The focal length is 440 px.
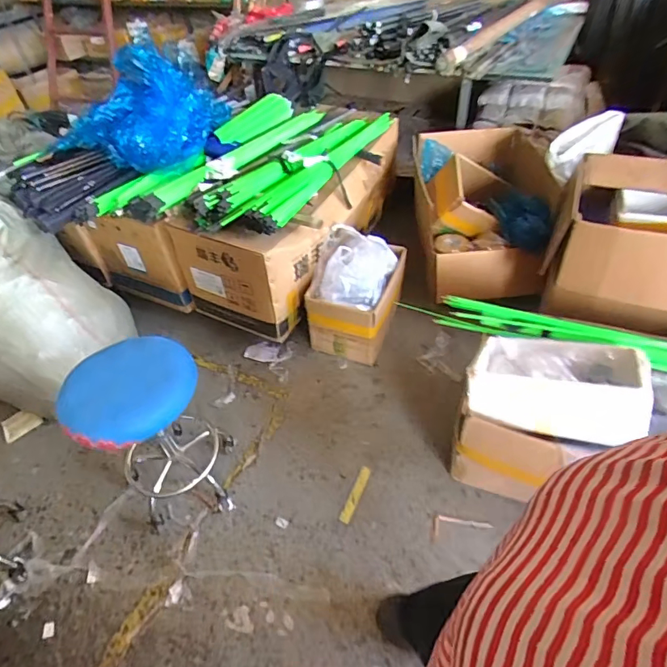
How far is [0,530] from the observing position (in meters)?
1.340

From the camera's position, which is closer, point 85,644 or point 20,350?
point 85,644

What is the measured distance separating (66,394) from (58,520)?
1.930 ft

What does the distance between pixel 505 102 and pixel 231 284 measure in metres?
1.851

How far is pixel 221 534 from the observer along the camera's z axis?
4.290 feet

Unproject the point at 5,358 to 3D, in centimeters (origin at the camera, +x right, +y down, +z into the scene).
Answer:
(-101.4, 7.6, 137.8)

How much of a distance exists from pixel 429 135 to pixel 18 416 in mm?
2049

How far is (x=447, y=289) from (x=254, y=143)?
103.8 cm

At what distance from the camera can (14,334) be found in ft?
4.508

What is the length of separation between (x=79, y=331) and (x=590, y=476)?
1.575 metres

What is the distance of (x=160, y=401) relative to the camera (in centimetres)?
110.7

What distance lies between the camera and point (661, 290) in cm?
135.6

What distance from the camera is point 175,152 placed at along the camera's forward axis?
66.07 inches

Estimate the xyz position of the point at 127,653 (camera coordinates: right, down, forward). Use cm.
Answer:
(-52.0, 81.0, 112.5)

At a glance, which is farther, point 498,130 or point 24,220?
point 498,130

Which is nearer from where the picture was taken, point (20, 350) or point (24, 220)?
point (20, 350)

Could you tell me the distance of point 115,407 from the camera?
3.504 ft

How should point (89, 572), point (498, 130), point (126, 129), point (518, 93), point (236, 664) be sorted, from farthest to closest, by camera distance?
point (518, 93), point (498, 130), point (126, 129), point (89, 572), point (236, 664)

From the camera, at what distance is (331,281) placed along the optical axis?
1.653 meters

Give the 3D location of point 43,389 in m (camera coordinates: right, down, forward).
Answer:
(-0.935, 0.180, 1.434)

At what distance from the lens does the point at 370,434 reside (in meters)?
1.521

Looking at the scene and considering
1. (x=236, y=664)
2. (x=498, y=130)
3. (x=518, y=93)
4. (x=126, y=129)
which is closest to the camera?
(x=236, y=664)

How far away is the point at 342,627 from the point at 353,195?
1515 millimetres
